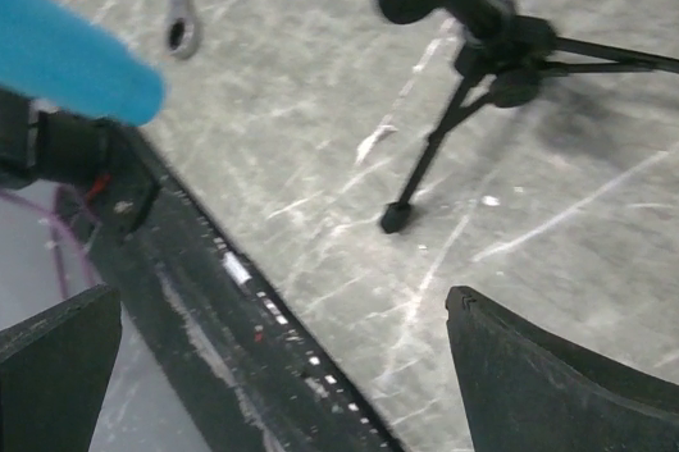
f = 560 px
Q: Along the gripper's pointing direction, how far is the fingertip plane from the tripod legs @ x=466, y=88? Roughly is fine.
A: 13 centimeters from the fingertips.
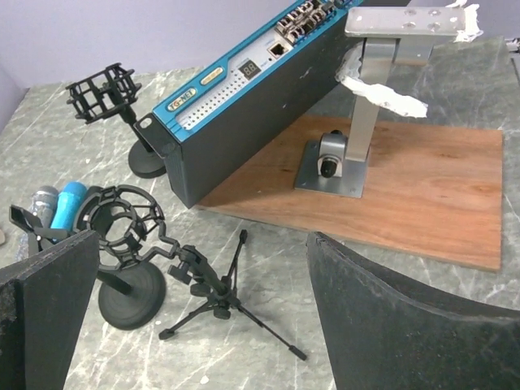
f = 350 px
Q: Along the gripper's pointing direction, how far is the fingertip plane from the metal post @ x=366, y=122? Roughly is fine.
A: 26 centimeters from the fingertips.
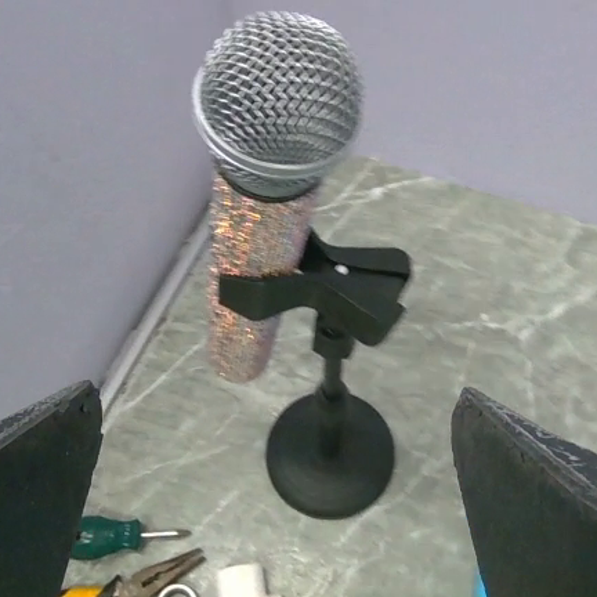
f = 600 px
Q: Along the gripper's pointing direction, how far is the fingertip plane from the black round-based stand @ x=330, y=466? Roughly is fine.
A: 14 centimeters from the fingertips.
